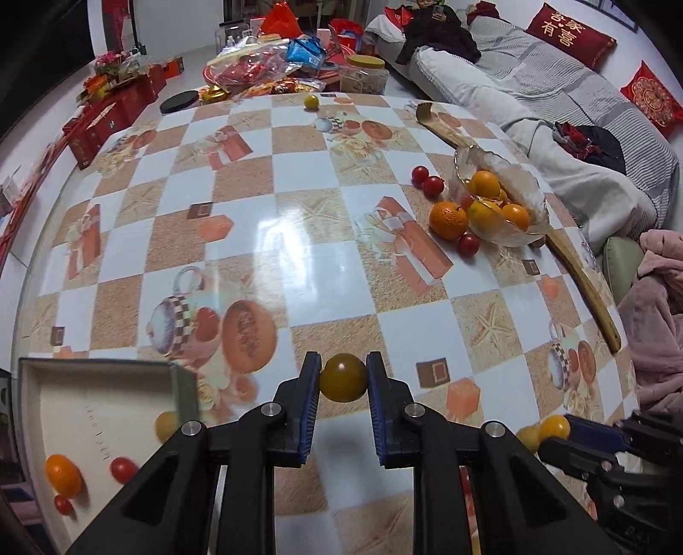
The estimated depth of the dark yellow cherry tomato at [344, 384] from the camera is 10.8 cm.
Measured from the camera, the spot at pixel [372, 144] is 28.4 cm away.
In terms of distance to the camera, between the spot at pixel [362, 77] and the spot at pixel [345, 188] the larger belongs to the spot at pixel [362, 77].
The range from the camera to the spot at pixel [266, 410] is 7.8 cm.
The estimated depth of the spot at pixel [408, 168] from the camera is 27.2 cm.
